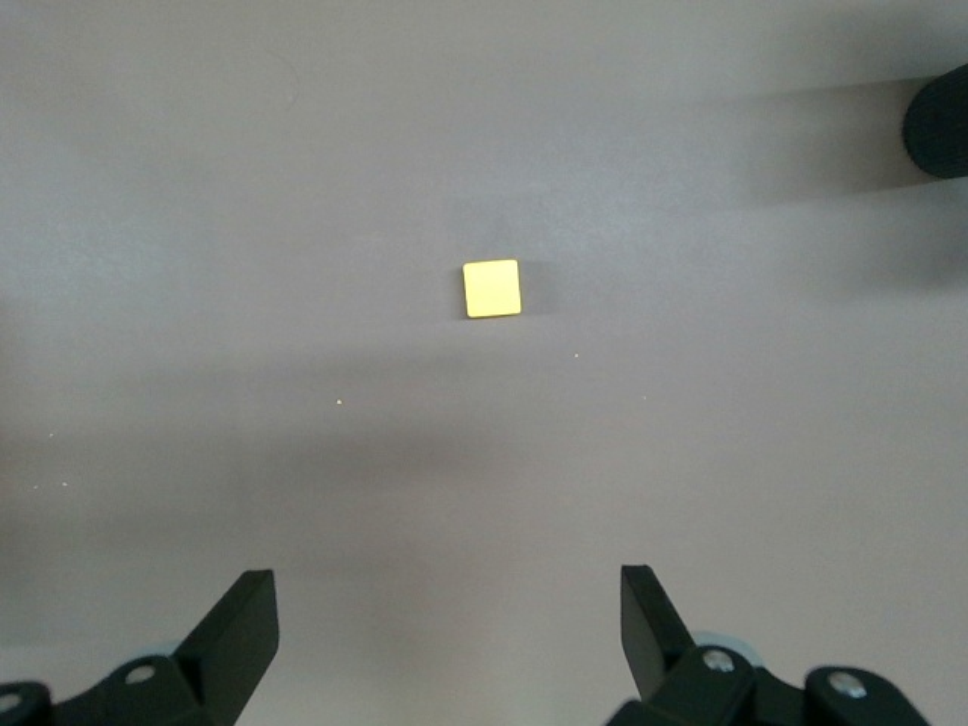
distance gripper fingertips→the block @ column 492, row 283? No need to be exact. 40 centimeters
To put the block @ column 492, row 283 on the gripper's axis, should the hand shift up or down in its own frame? up
